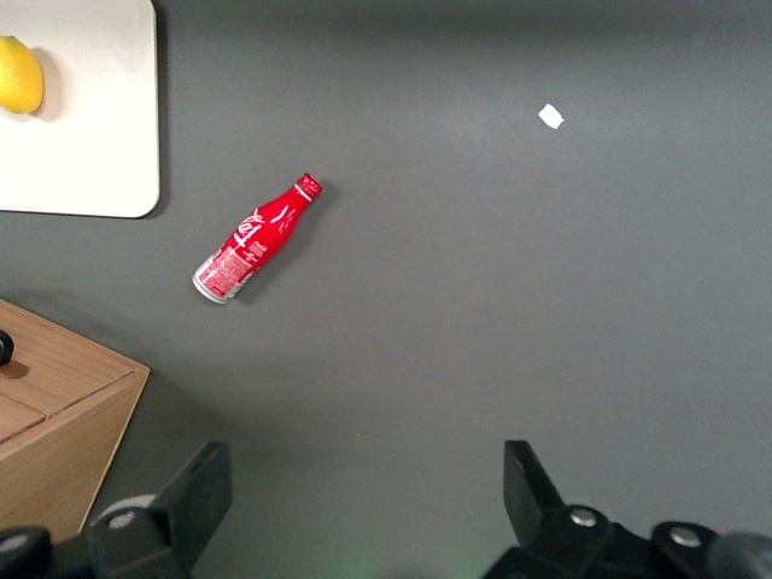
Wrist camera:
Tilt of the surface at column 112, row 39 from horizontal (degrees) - 0°
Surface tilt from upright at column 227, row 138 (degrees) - 90°
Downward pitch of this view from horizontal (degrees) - 82°
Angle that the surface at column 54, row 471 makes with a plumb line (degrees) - 0°
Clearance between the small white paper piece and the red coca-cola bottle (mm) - 278 millimeters
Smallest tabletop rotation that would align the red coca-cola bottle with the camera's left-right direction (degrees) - 44°
